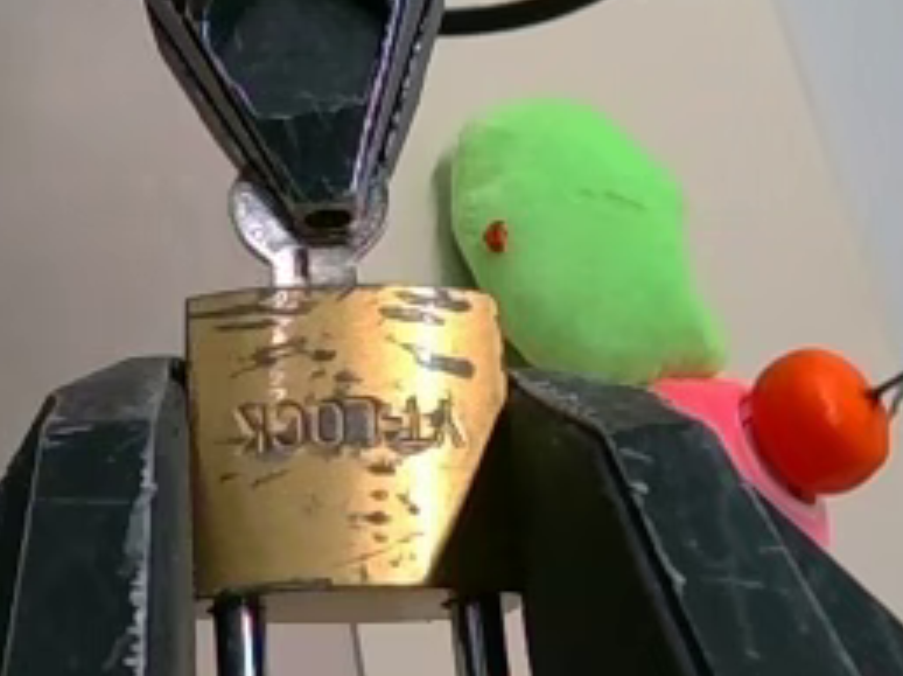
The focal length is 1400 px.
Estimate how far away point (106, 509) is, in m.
0.078
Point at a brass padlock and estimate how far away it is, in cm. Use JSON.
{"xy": [344, 404], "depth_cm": 9.9}
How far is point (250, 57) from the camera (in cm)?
12.4
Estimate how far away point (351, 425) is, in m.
0.098
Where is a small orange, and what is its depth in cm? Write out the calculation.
Location: (820, 422)
Edges: (745, 409), (886, 437)
Span in pixels = sqrt((886 - 745)^2 + (437 - 409)^2) = 144 px
Physical span: about 3.8 cm
Depth = focal length * physical span / span in pixels = 1400 * 3.8 / 144 = 36.9 cm
